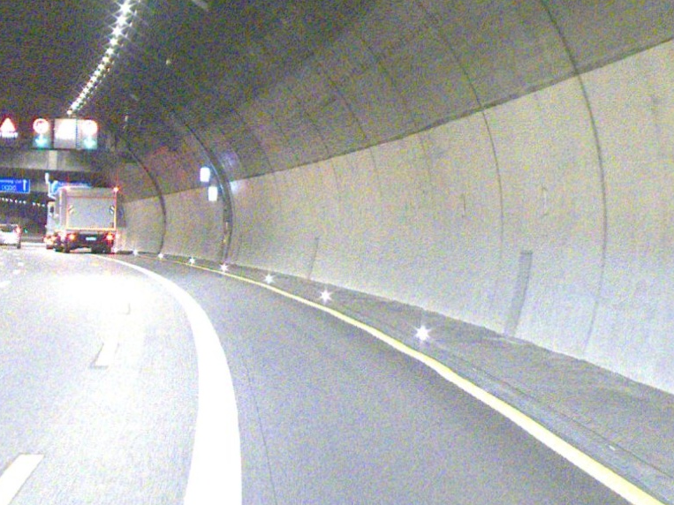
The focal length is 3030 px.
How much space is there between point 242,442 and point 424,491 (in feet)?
11.4

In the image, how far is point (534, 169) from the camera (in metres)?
40.2

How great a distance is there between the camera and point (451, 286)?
5174 cm

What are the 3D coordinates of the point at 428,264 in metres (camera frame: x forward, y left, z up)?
(56.81, -1.72, -0.22)

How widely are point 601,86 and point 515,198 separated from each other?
1098 centimetres

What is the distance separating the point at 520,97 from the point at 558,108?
340cm

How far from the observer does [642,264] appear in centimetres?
3075

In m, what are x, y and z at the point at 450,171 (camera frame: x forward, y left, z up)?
(52.75, -1.99, 1.40)

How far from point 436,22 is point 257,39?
104 feet

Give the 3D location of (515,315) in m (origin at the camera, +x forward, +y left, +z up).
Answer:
(41.51, -2.45, -0.86)

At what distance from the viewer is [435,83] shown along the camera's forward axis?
49044 mm

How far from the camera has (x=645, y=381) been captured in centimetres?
2838

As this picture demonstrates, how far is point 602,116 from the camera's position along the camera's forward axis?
32633 millimetres

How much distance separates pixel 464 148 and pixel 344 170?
27.9 metres

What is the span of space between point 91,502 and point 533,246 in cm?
2512

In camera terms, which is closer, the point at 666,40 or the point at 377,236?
the point at 666,40

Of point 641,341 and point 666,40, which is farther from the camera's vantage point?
point 641,341

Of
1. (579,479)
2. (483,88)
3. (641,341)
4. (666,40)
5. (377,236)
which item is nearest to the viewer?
(579,479)

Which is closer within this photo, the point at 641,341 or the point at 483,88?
the point at 641,341

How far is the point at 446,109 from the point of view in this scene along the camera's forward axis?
4936cm

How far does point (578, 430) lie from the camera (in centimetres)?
2186

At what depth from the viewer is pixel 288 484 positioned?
17.3m

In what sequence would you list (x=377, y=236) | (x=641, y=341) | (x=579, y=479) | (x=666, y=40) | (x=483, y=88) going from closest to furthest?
1. (x=579, y=479)
2. (x=666, y=40)
3. (x=641, y=341)
4. (x=483, y=88)
5. (x=377, y=236)
